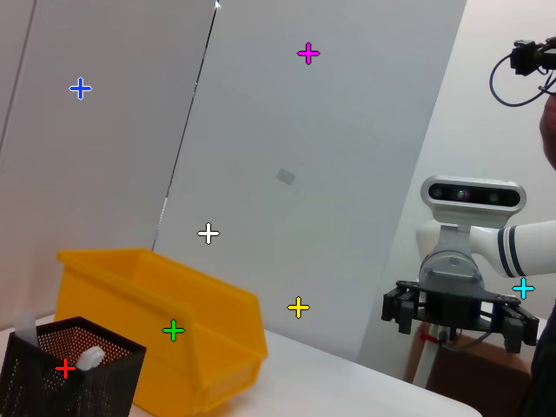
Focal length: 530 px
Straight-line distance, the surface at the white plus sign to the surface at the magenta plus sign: 36 centimetres.
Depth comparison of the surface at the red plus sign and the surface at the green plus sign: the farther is the surface at the green plus sign.
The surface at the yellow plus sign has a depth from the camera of 92 centimetres.
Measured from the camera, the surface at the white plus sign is 96 centimetres away.
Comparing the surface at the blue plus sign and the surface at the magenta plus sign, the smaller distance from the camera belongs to the surface at the blue plus sign.
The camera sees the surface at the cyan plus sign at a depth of 261 centimetres.
